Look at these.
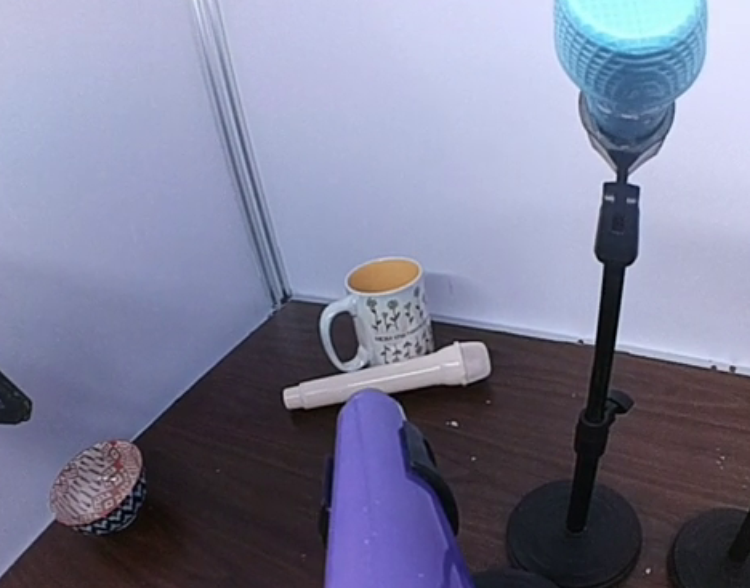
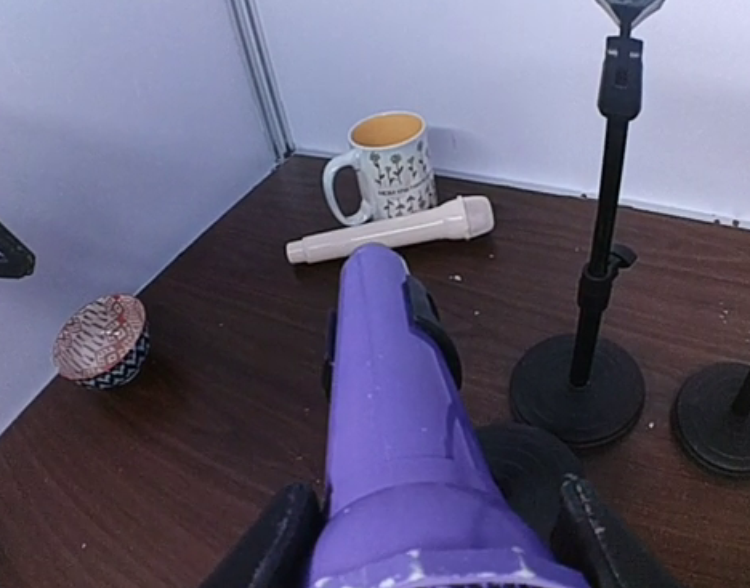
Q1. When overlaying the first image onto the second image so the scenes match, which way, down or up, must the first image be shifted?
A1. up

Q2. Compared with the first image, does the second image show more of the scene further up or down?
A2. down

